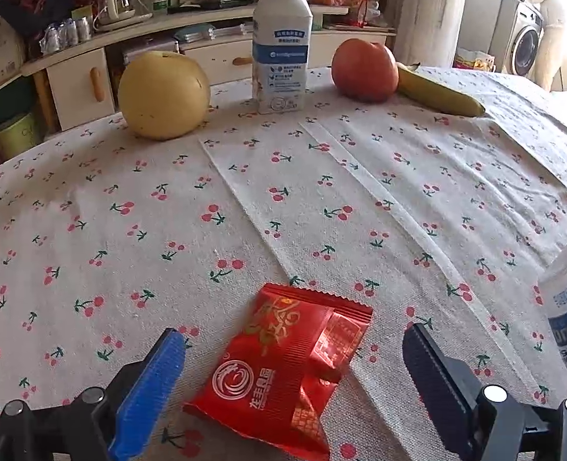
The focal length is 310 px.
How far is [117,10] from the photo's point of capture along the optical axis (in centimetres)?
84.6

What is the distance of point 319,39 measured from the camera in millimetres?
1283

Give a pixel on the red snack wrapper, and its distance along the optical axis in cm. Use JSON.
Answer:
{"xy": [286, 375], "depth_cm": 10.1}

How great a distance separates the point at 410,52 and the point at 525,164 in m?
1.583

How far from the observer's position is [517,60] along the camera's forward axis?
1.605 m

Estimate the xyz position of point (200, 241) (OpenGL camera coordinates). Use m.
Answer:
(-0.047, -0.006, -0.171)

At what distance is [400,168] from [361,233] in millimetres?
82

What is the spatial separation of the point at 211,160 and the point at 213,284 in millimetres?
111

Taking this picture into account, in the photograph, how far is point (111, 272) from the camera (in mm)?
155

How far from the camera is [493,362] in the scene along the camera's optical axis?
0.120 meters

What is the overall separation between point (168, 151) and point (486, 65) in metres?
2.274

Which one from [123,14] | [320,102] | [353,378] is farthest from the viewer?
[123,14]

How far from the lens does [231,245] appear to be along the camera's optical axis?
0.171 m

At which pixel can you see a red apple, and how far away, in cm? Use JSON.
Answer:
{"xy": [365, 70], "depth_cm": 28.6}

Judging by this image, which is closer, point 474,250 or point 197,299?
point 197,299

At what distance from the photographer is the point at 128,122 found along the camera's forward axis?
232mm

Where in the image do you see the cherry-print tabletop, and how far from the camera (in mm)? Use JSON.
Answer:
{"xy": [401, 199], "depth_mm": 201}

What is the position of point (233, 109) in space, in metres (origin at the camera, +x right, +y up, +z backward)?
(-0.050, 0.120, -0.292)

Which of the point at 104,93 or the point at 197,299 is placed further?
the point at 104,93

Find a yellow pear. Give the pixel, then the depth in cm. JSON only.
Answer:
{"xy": [164, 96], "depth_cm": 21.4}

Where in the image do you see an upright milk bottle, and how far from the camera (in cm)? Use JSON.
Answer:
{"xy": [281, 46], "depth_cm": 23.9}

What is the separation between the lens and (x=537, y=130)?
336mm

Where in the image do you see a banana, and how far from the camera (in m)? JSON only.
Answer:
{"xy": [439, 93], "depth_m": 0.306}
